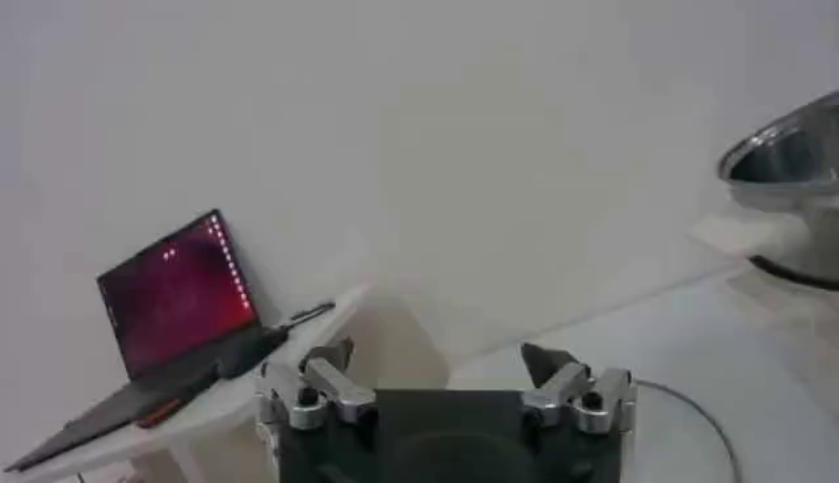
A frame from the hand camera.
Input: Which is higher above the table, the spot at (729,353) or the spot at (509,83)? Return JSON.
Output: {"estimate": "spot at (509,83)"}
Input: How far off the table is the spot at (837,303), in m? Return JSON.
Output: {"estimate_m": 0.148}
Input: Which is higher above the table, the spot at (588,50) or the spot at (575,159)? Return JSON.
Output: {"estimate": "spot at (588,50)"}
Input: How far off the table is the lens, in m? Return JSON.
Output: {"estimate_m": 0.341}
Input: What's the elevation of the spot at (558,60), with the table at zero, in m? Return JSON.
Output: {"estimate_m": 0.380}
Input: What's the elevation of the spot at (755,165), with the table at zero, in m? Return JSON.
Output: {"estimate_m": 0.199}
